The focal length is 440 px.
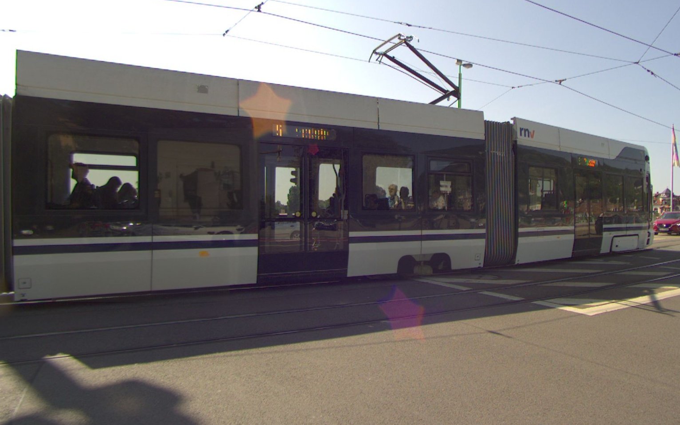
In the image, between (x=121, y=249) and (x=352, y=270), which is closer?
(x=121, y=249)

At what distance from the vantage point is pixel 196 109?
23.5ft

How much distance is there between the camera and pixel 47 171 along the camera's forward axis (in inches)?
253

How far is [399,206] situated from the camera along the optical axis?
29.2ft

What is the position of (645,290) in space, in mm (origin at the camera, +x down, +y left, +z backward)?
(1292, -5294, -7453)

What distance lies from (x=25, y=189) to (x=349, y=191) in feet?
20.0

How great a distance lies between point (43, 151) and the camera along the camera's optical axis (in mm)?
6356

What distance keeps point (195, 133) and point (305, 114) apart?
1961 mm

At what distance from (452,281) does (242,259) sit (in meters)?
4.03

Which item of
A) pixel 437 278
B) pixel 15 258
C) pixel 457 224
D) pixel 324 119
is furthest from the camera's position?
pixel 457 224

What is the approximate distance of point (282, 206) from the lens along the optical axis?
778 centimetres

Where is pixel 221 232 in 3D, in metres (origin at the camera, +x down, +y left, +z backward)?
(0.32, 1.98, -7.40)

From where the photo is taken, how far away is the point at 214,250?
735 centimetres

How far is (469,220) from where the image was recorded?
965cm

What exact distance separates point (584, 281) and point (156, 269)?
7.84 metres

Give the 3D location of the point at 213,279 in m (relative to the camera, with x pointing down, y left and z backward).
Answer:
(1.07, 2.07, -7.26)

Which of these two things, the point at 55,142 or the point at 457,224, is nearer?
the point at 55,142

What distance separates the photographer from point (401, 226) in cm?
888

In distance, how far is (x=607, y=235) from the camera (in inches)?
526

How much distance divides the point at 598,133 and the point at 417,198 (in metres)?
6.68

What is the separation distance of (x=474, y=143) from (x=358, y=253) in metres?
3.71

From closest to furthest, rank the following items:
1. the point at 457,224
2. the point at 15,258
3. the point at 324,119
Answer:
1. the point at 15,258
2. the point at 324,119
3. the point at 457,224

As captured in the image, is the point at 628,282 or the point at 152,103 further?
the point at 628,282
